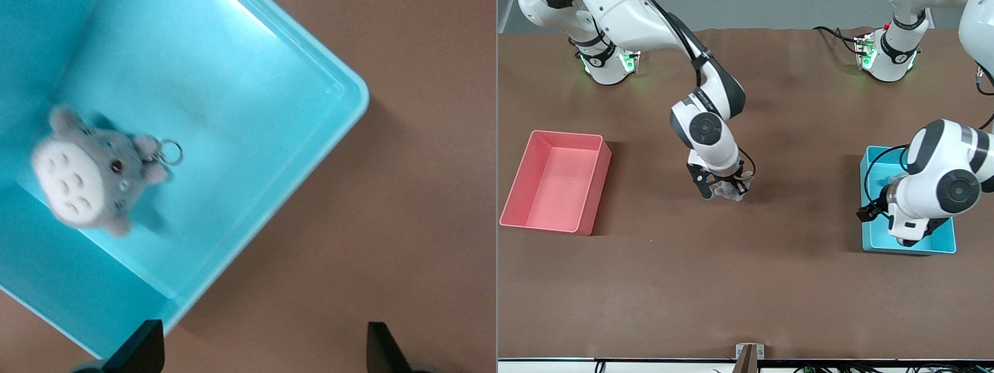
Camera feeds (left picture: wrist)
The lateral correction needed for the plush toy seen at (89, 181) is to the left.
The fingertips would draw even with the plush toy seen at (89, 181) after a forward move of 12.5 cm.
